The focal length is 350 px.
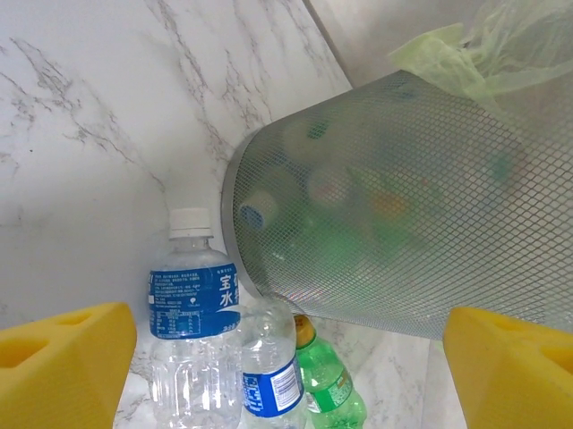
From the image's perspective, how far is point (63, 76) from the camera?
232 millimetres

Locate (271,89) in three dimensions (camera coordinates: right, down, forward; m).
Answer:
(-0.016, -0.142, 0.404)

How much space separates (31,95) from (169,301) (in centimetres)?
15.6

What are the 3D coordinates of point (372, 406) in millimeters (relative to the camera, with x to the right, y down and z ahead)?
(132, 295, 530)

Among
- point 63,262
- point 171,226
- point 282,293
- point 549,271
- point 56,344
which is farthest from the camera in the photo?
point 282,293

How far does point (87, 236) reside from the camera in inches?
9.25

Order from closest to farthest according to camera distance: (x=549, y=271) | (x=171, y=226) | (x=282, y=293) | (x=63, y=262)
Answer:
(x=549, y=271) < (x=63, y=262) < (x=171, y=226) < (x=282, y=293)

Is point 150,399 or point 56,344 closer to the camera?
point 56,344

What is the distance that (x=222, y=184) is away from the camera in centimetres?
33.4

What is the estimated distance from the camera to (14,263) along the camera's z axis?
0.665 feet

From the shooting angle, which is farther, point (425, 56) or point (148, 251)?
point (148, 251)

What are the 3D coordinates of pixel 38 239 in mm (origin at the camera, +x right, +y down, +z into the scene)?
(-151, 17, 213)

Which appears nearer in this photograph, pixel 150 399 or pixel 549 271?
pixel 549 271

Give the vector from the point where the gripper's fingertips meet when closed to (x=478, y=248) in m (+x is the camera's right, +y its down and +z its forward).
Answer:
(0.102, -0.011, 0.090)

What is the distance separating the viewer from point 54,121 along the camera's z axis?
225 mm

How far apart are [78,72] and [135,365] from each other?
0.21 metres

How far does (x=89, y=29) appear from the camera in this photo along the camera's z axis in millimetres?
248

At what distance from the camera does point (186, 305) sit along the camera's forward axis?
0.23 metres

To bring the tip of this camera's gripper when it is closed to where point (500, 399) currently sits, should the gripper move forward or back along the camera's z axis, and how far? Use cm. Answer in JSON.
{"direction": "back", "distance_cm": 2.4}

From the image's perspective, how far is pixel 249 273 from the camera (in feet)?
1.06

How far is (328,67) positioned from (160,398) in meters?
0.46

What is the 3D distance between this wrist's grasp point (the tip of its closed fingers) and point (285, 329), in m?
0.22

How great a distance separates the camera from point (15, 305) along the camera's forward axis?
20.1cm

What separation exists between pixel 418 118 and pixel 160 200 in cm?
20.0

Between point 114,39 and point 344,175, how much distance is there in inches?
7.88

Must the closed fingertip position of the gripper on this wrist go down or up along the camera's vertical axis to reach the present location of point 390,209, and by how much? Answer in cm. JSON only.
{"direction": "up", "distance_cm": 3.2}

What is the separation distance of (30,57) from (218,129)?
0.15m
